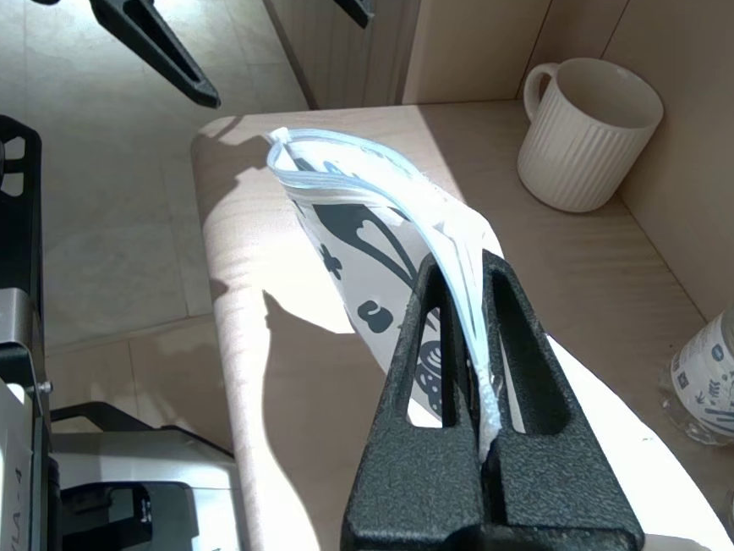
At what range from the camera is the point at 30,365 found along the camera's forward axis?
1.448 ft

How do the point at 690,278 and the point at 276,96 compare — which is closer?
the point at 690,278

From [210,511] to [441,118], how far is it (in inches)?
23.93

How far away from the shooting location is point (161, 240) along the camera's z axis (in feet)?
4.45

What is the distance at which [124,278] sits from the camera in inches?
50.70

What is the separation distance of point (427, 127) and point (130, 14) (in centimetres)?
30.1

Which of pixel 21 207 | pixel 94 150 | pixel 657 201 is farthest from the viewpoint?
pixel 94 150

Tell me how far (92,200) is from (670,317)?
1.39m

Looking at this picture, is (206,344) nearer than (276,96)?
Yes

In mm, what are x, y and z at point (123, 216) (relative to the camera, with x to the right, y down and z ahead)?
(-595, -146, 1397)

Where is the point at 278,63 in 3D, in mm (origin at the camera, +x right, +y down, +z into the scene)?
(-285, -694, 1823)

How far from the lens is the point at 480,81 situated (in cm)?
52.4

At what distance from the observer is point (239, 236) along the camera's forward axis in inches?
16.11

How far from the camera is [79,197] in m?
1.43

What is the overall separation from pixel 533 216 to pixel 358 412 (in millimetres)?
230

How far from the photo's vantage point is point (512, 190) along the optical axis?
1.536 ft

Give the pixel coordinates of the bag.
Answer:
(363, 230)

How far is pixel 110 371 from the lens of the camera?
1.15 metres
